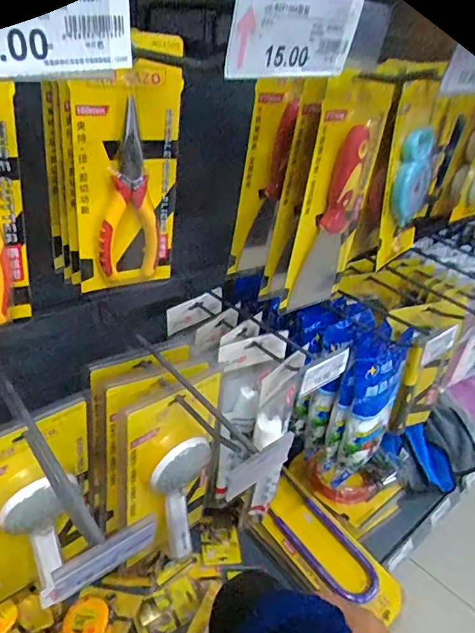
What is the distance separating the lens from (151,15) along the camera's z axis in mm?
505

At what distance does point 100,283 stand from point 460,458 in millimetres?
1058

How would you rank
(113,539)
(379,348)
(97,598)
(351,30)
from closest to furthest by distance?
1. (351,30)
2. (113,539)
3. (379,348)
4. (97,598)

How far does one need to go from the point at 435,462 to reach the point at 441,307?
0.51 metres

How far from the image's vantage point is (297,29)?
0.24m

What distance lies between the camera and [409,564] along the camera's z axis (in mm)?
1104

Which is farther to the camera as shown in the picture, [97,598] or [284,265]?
[97,598]

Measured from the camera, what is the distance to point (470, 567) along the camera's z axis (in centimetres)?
112.9

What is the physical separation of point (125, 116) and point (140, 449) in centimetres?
39.5

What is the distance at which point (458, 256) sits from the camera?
102.7 cm

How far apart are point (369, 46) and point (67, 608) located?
36.44 inches

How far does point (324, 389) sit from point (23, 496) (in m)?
0.46

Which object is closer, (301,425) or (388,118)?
(388,118)

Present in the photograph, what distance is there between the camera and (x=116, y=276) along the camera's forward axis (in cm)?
44.3

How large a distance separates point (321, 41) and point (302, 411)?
2.081 feet

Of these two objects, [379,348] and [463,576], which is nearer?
[379,348]

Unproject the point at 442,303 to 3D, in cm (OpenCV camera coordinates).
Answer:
(34.9, -2.2, 79.9)

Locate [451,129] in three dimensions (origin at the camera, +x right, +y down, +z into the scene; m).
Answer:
(0.283, -0.247, 0.620)

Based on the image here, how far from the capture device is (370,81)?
440 mm

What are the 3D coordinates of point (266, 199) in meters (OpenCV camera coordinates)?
(0.034, -0.138, 0.552)

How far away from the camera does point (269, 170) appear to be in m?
0.54

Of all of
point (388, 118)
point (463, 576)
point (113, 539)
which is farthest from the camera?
point (463, 576)

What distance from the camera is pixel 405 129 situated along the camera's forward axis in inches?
20.22
